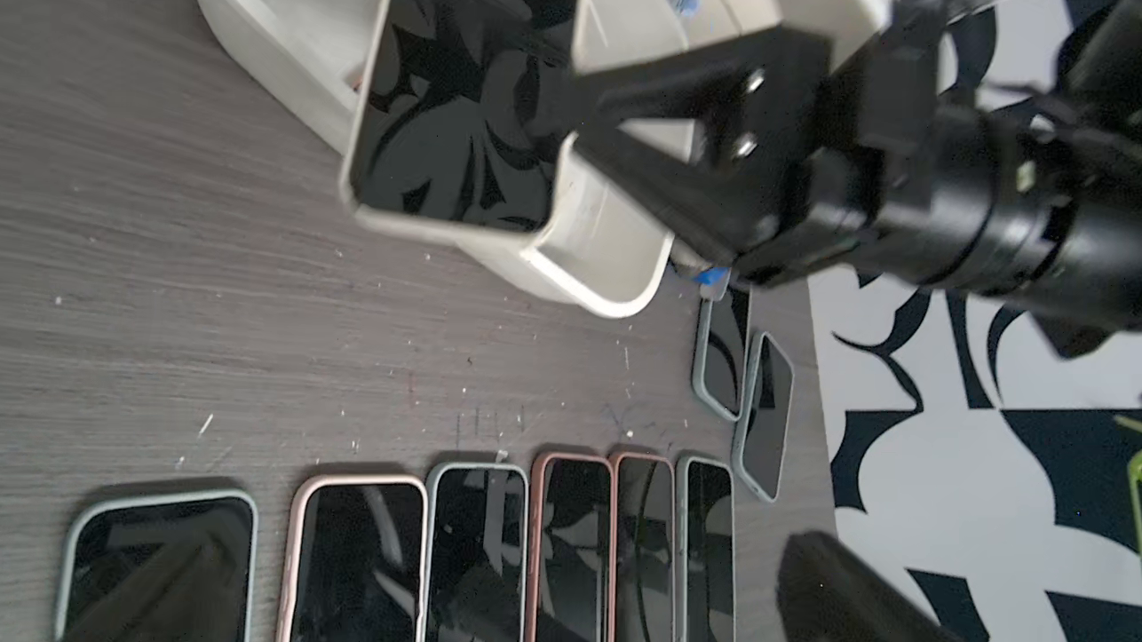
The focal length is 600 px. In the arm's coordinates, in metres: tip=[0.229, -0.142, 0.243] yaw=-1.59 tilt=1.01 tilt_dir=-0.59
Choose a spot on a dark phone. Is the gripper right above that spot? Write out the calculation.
Dark phone: at (455, 158)
Where the gripper would land: (148, 497)
Error right in the image ≈ 0.040 m
Error up in the image ≈ 0.103 m
Image right, in the arm's axes = (cos(yaw), sin(yaw)) = (cos(-1.59), sin(-1.59)) = (-0.019, -1.000)
Image up, in the arm's axes = (-sin(yaw), cos(yaw)) = (1.000, -0.019)
Move = error right * image right + error up * image up = 0.040 * (-0.019, -1.000) + 0.103 * (1.000, -0.019) = (0.102, -0.042) m
Target = tip + move = (0.229, -0.142) + (0.102, -0.042) = (0.331, -0.184) m
Length of the move = sqrt(0.102^2 + (-0.042)^2) = 0.110 m
Lined up (within 0.02 m)? 0.110 >= 0.02, so no
